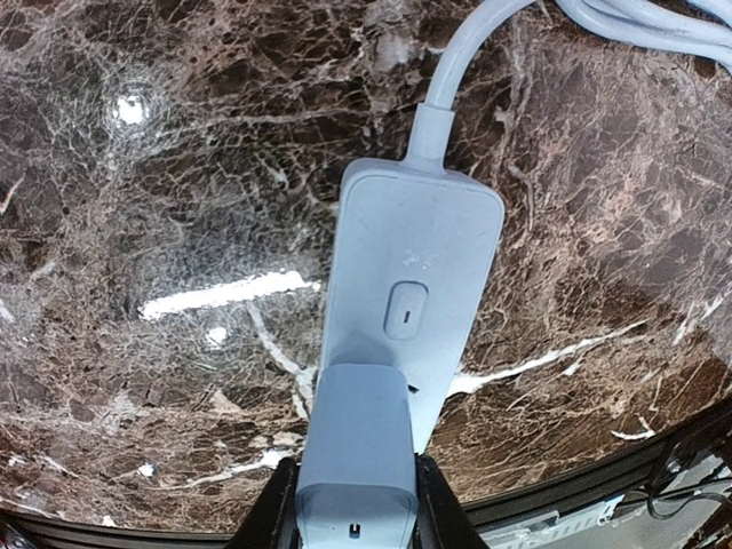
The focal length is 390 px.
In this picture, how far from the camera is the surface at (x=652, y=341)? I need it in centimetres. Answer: Roughly 16.4 cm.
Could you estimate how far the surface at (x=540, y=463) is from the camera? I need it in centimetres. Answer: Roughly 20.2 cm.
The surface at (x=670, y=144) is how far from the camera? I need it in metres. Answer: Roughly 0.116 m.
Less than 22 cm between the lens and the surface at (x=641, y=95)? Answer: Yes.
